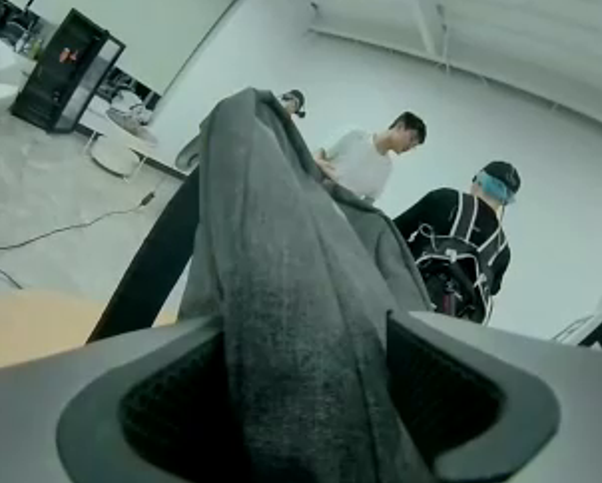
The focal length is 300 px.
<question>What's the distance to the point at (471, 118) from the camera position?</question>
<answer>Roughly 206.5 cm.</answer>
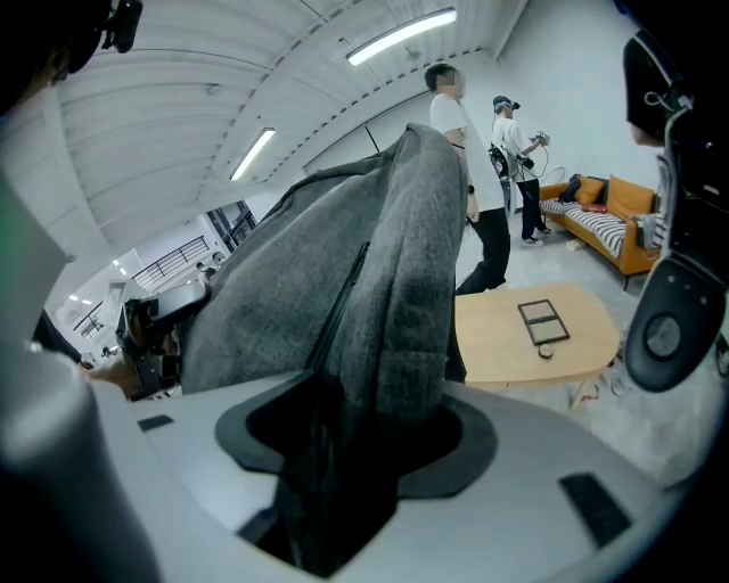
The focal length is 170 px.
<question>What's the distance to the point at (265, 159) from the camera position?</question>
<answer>Roughly 258.7 cm.</answer>
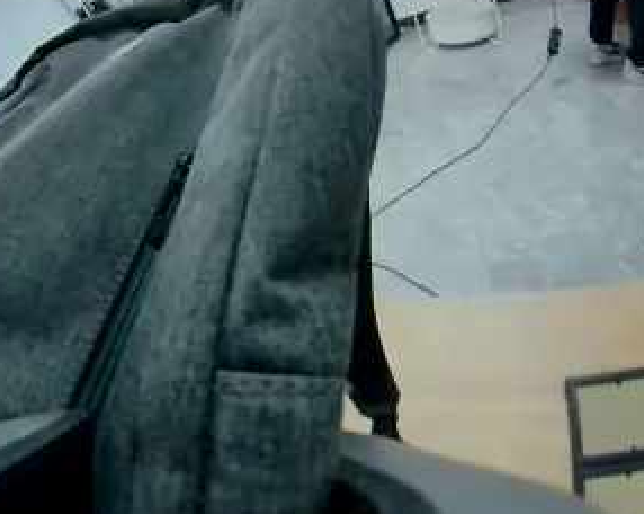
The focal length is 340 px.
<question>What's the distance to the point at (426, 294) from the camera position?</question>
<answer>Roughly 108.6 cm.</answer>
